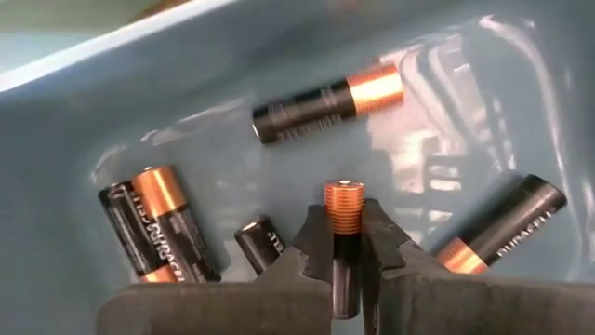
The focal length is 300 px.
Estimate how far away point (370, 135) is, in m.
0.10
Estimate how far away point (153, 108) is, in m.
0.10
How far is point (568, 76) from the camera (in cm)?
9.6
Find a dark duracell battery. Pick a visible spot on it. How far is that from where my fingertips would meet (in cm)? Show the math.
Where the fingertips would meet: at (328, 222), depth ≈ 10.9 cm
Dark duracell battery: at (488, 238), depth ≈ 10.2 cm
Forward = object depth - fingertip depth = 10.2 - 10.9 = -0.7 cm
Right of the fingertips ≈ 5.4 cm
Down from the fingertips ≈ 0.5 cm
Distance = √(forward² + right² + down²) = √((-0.7)² + 5.4² + 0.5²) = 5.5 cm
